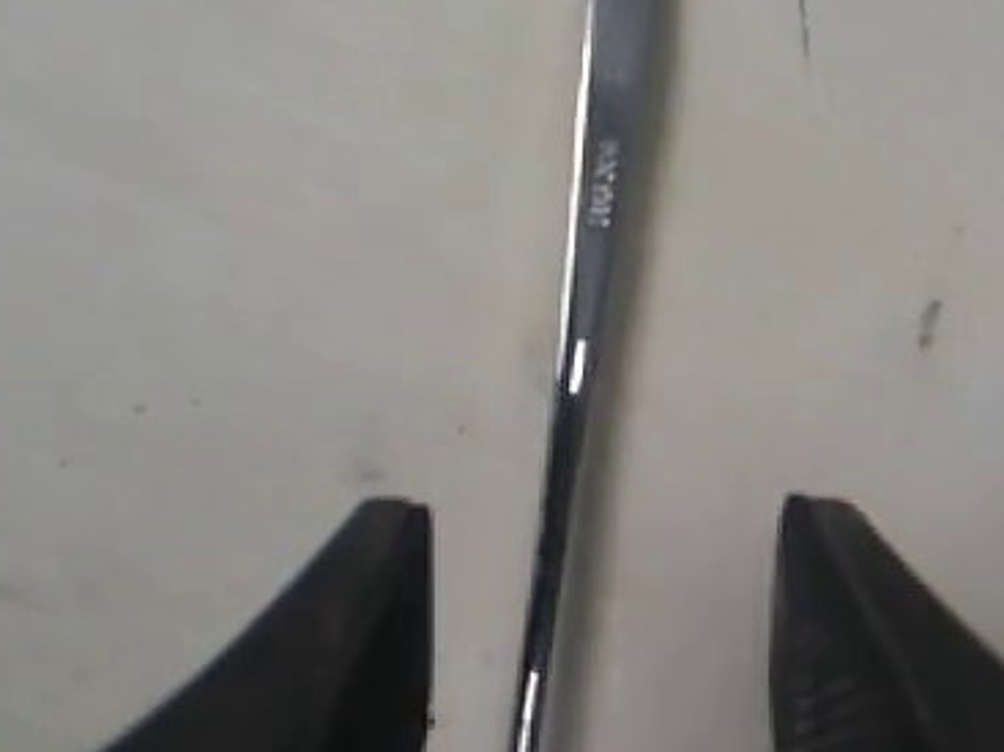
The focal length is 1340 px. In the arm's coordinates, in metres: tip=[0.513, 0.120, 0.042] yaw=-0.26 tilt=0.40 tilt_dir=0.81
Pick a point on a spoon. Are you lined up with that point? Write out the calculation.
Spoon: pixel (600, 184)
Where the gripper would land: (505, 456)
Offset right in the image ~ 0.014 m
Offset up in the image ~ 0.038 m
Image right, in the arm's axes = (cos(yaw), sin(yaw)) = (cos(-0.26), sin(-0.26)) = (0.966, -0.257)
Image up, in the arm's axes = (-sin(yaw), cos(yaw)) = (0.257, 0.966)
Move = offset right * image right + offset up * image up = 0.014 * (0.966, -0.257) + 0.038 * (0.257, 0.966) = (0.023, 0.033) m
Goal = tip + move = (0.513, 0.120) + (0.023, 0.033) = (0.536, 0.153) m
Length of the move = sqrt(0.023**2 + 0.033**2) = 0.040 m
Lined up (within 0.02 m)? 0.040 >= 0.02, so no
